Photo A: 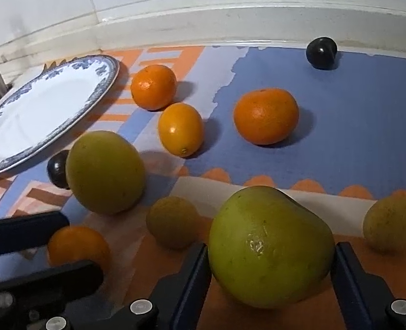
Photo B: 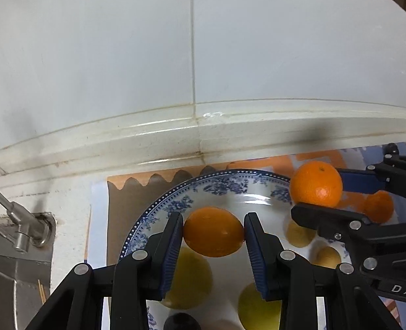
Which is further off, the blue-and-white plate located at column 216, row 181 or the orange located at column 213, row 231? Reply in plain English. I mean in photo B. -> Between the blue-and-white plate located at column 216, row 181 and the orange located at column 213, row 231, the more distant from the lens is the blue-and-white plate.
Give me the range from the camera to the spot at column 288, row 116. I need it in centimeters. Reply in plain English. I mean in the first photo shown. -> The distance between the lens and the spot at column 288, row 116 is 17.3 centimeters.
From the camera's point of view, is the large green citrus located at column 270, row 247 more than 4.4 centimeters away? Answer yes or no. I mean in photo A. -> Yes
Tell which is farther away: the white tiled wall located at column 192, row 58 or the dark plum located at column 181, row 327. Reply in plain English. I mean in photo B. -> Comparing the white tiled wall located at column 192, row 58 with the dark plum located at column 181, row 327, the object at greater depth is the white tiled wall.
